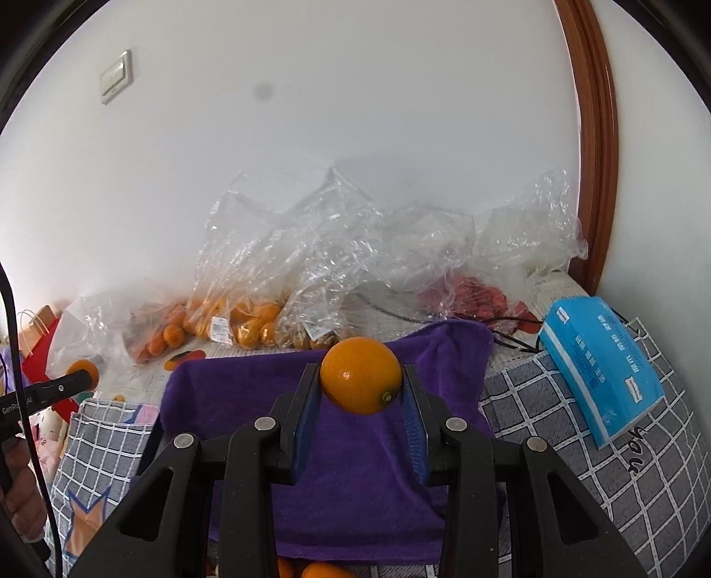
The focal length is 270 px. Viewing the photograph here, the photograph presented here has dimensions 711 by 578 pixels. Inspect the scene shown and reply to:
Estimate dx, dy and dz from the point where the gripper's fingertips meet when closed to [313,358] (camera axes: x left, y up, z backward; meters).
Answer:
(0.053, -0.023, -0.160)

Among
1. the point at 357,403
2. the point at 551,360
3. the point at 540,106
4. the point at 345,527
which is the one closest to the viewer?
the point at 357,403

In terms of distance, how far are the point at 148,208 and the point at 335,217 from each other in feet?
1.12

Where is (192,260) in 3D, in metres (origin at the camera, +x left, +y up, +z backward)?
(0.294, 0.073, -0.409)

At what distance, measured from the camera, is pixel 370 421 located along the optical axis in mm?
242

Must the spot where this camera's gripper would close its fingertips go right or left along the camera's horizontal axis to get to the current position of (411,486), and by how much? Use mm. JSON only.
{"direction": "right", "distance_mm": 39}

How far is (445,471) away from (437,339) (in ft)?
0.71

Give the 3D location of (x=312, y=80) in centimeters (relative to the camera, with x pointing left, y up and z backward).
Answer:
(6.4, 29.5, -27.0)

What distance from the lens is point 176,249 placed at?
397mm

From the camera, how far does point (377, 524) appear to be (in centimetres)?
16.2

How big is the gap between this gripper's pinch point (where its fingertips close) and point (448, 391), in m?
0.13

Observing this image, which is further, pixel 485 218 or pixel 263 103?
pixel 485 218

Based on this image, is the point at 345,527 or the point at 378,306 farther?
the point at 378,306

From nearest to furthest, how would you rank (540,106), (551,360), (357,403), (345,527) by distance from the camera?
(357,403), (345,527), (551,360), (540,106)

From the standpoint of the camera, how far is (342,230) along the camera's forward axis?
27.0 cm

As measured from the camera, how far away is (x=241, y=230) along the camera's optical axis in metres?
0.32

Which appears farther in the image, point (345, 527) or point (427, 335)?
point (427, 335)

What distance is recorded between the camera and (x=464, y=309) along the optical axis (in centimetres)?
31.1

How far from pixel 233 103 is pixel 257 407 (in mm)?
401

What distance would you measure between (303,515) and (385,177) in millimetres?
404

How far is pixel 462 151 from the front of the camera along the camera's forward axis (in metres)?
0.33

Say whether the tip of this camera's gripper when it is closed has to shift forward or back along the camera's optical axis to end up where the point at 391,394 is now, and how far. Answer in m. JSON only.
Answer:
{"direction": "back", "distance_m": 0.025}

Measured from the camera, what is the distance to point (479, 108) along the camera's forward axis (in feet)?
0.96

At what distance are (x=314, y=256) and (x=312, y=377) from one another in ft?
0.78

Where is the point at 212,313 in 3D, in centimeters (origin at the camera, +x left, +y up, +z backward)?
(22.7, -1.6, -37.4)

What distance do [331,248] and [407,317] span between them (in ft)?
0.39

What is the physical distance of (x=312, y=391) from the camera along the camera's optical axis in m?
0.10
